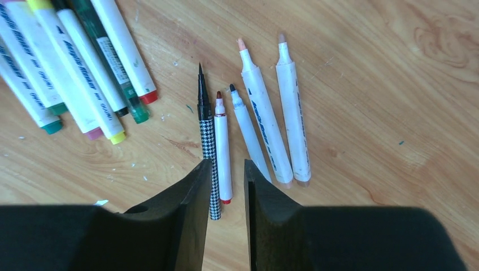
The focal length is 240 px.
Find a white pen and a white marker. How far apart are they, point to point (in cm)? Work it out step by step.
White pen: pixel (284, 66), depth ≈ 15.6 cm
White marker: pixel (252, 75), depth ≈ 15.8 cm
Gap in the image plane ≈ 2.2 cm
Depth gap = 15.8 − 15.6 = 0.2 cm
Distance = √(gap in the image plane² + depth gap²) = √(2.2² + 0.2²) = 2.2 cm
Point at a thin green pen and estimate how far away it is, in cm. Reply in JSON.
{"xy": [100, 40], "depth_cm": 15.1}
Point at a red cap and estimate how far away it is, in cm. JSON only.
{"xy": [148, 98], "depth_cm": 16.4}
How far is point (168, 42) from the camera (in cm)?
16.0
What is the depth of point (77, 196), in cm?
19.7
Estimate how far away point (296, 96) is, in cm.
16.3
